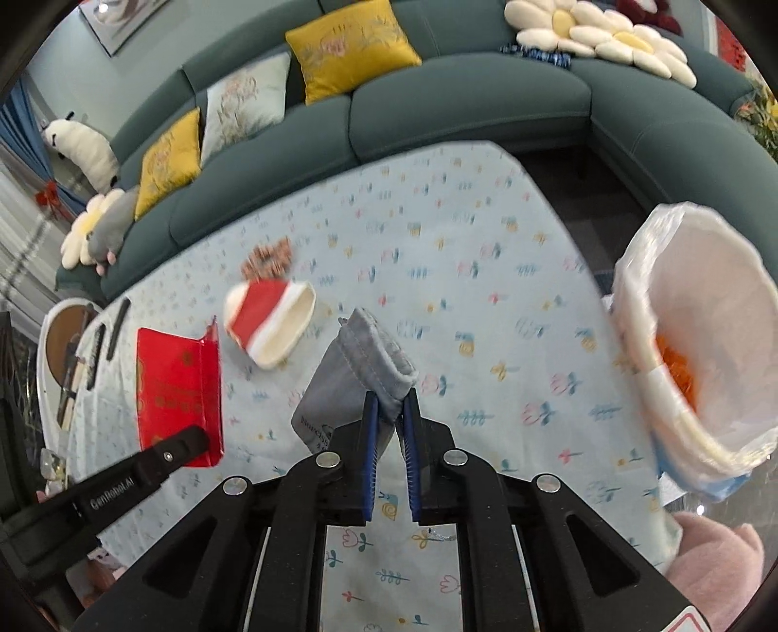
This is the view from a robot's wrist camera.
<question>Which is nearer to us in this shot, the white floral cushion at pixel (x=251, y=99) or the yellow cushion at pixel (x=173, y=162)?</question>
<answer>The white floral cushion</answer>
